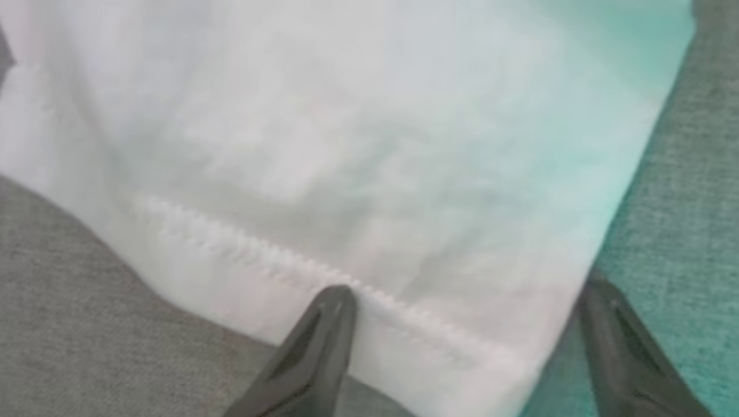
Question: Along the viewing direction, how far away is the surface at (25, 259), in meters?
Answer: 0.130 m.

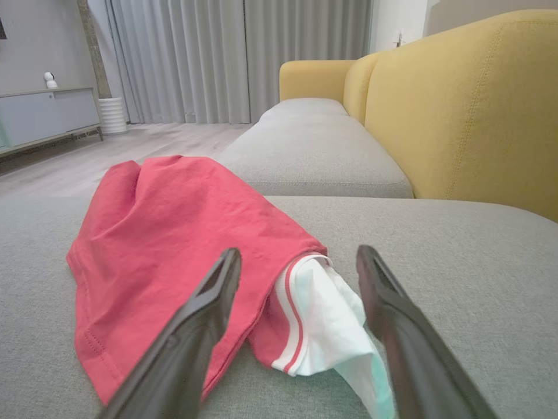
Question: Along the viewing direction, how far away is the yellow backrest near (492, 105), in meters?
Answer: 0.519 m.

